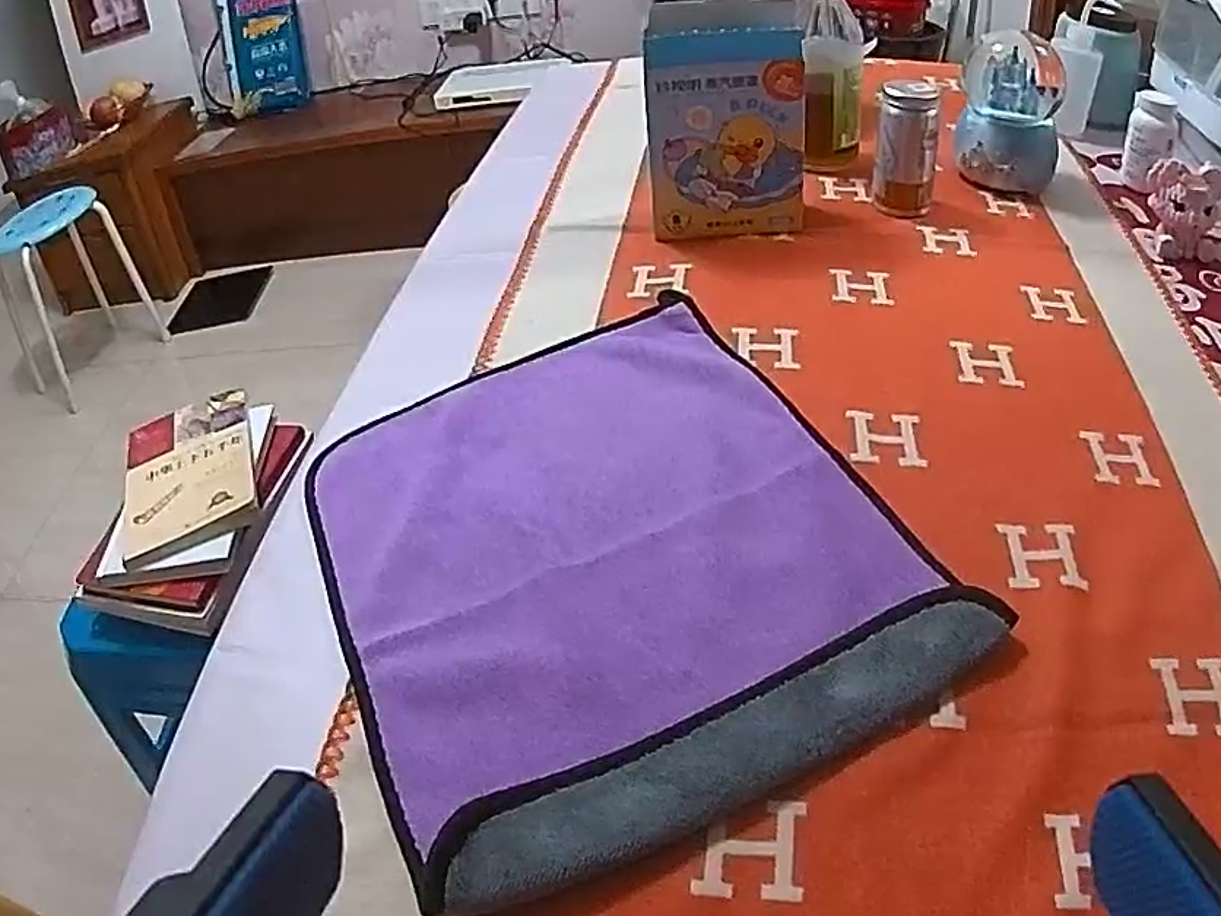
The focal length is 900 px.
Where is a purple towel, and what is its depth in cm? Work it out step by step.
Pixel: (618, 601)
Edge pixels: (359, 702), (863, 482)
Apparent size = sqrt((863 - 359)^2 + (702 - 482)^2) = 550 px
Real size: about 29.1 cm
Distance = focal length * real size / apparent size = 900 * 29.1 / 550 = 47.6 cm
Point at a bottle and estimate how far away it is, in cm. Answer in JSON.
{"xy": [828, 28], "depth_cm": 70.7}
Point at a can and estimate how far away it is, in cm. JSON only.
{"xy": [910, 107], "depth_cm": 66.9}
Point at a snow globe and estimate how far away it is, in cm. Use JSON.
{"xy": [1007, 146], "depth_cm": 74.1}
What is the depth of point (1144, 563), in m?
0.457
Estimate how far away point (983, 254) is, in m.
0.691
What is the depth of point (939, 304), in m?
0.638
